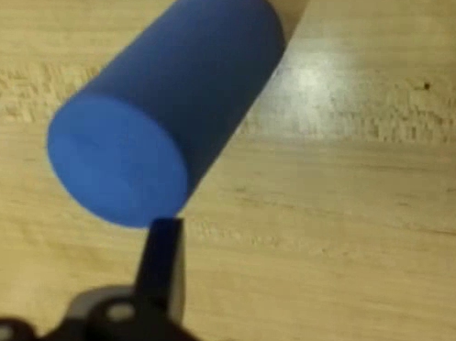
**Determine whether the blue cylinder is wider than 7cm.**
No

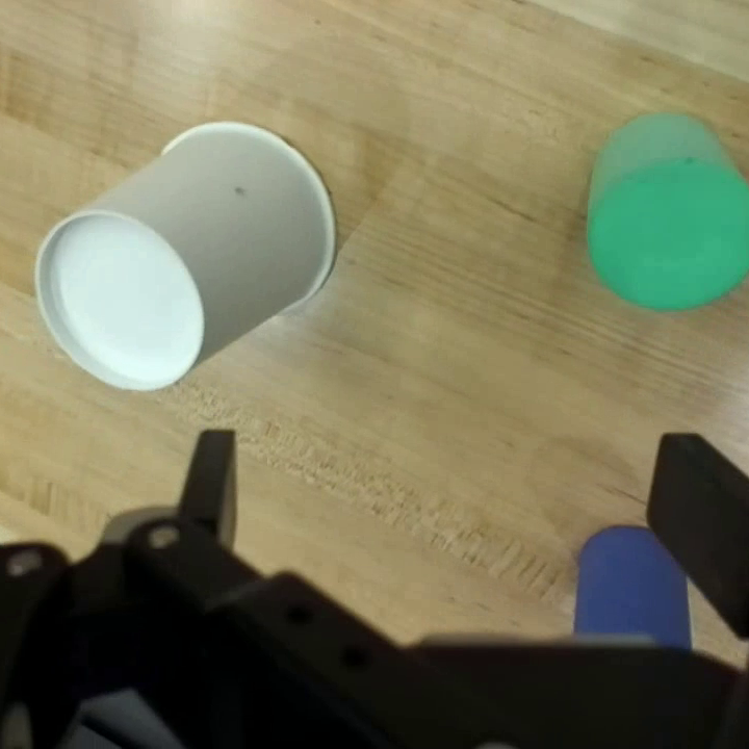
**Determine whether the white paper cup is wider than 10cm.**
No

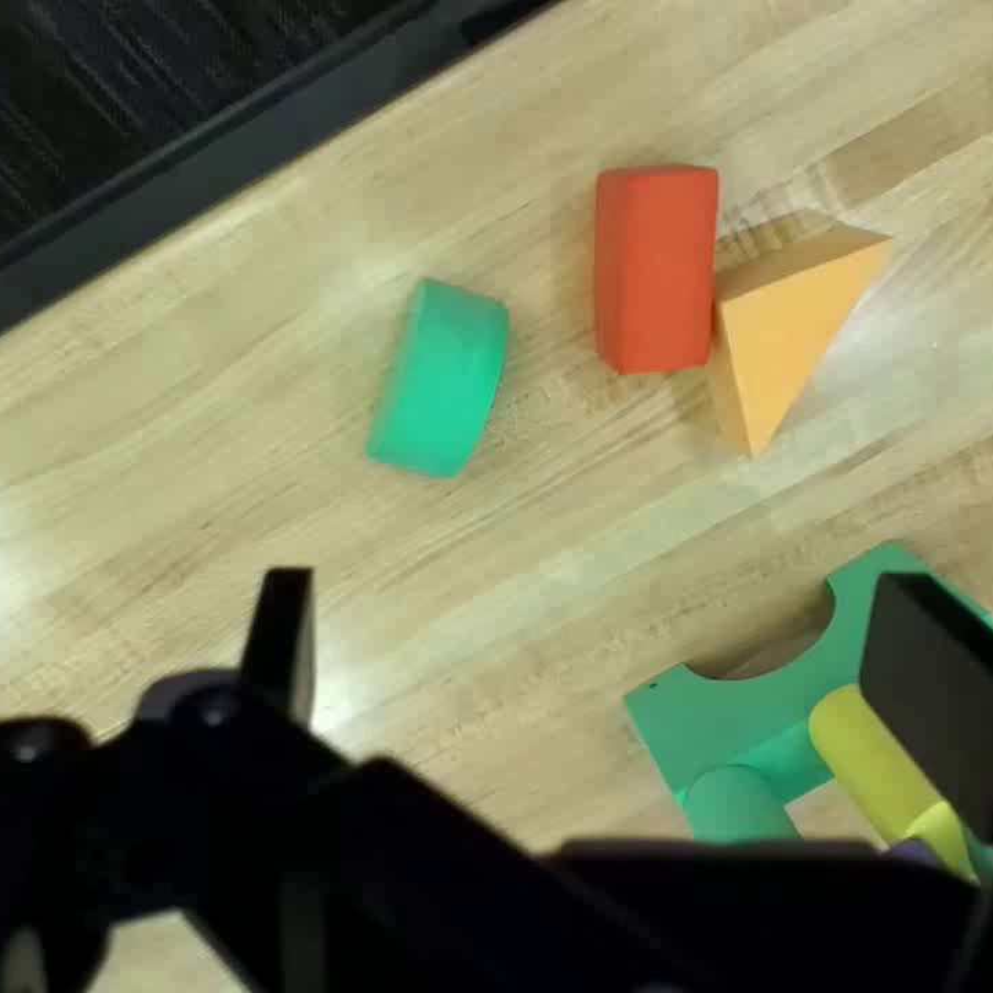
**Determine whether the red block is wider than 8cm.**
No

